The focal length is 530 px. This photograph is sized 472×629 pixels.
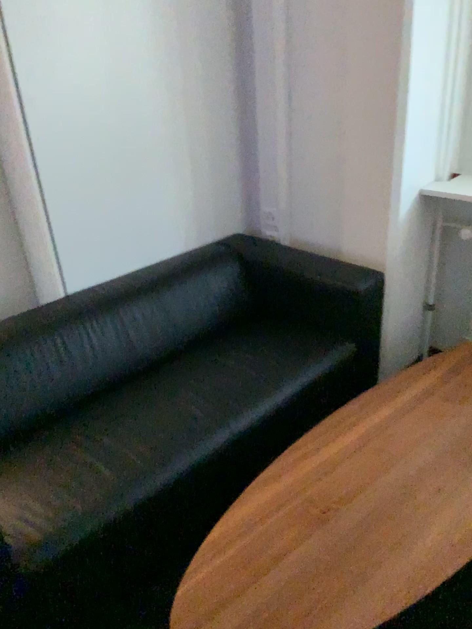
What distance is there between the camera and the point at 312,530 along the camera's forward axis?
1.32 meters

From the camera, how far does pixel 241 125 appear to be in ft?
8.19

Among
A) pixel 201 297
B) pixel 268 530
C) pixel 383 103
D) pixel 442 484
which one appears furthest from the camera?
pixel 201 297

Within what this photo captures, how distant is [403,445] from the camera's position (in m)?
1.57

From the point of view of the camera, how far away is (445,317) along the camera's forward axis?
2605 millimetres

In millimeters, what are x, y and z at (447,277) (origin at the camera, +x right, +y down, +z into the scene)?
(1009, -142, 2502)

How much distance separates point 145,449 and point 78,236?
93 centimetres

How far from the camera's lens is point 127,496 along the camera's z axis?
1446 millimetres

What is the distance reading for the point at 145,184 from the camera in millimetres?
2203

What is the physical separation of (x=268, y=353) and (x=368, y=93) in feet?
3.51

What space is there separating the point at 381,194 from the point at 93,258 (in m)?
1.19

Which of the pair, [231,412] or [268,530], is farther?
[231,412]

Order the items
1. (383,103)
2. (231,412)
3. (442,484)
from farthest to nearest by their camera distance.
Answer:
(383,103), (231,412), (442,484)

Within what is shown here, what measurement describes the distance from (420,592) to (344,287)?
1143mm

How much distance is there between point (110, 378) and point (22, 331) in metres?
0.36

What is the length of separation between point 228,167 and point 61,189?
0.86 meters

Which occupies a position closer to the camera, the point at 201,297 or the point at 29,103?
the point at 29,103

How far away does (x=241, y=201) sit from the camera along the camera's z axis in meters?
2.66

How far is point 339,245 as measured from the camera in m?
2.42

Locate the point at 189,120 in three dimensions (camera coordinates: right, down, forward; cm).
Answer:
(-20, -81, 227)

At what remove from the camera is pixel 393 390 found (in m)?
1.82

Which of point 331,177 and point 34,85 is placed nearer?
point 34,85

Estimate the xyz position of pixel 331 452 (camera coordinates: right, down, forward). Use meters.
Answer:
(0.29, 0.43, 1.57)
